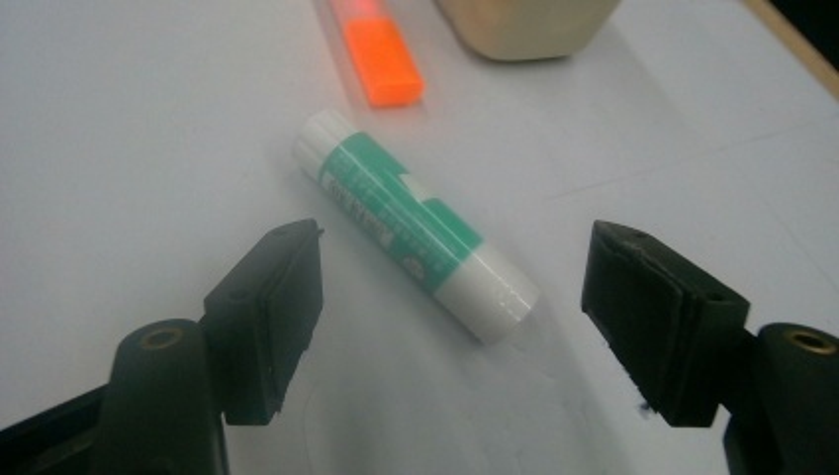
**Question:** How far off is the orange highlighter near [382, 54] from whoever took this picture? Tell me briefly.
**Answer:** Somewhere near 0.182 m.

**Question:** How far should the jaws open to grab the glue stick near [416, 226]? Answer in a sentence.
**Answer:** I'd put it at 0.025 m.

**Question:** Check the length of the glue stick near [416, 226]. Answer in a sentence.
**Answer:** It comes to about 0.096 m.

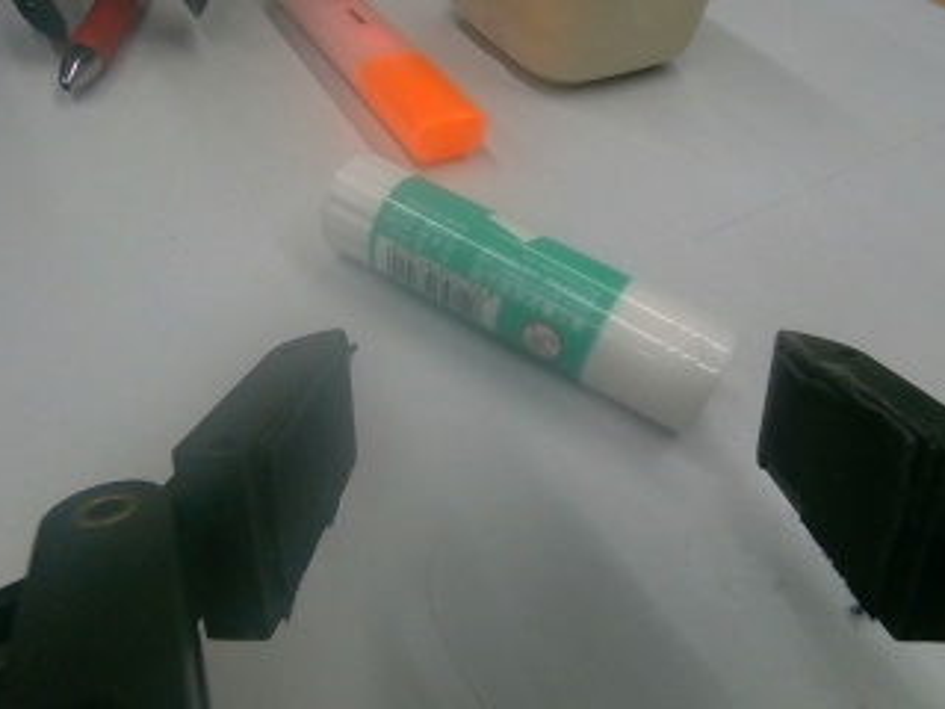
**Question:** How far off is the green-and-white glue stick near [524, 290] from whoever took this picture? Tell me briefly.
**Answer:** Somewhere near 0.136 m.

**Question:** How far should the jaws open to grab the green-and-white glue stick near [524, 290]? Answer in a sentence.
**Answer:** I'd put it at 0.025 m.

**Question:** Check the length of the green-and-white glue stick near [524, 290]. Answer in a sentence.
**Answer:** It comes to about 0.096 m.

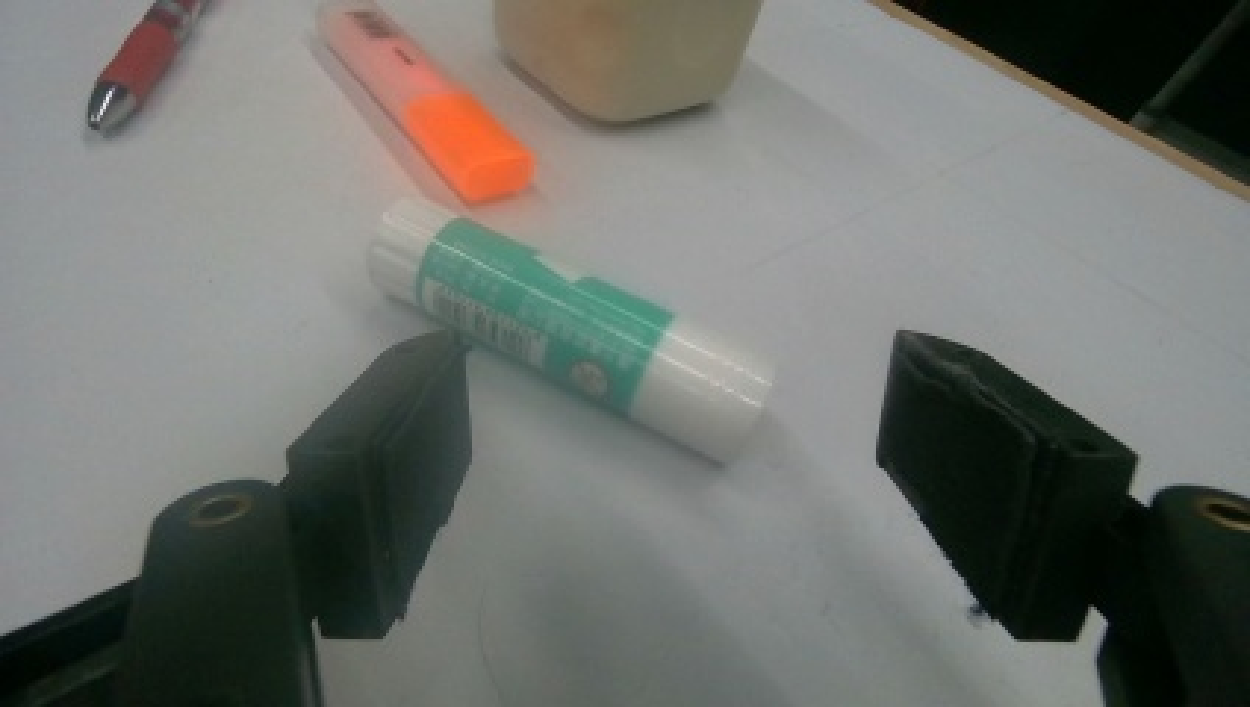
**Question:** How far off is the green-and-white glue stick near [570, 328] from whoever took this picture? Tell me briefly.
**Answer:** Somewhere near 0.139 m.

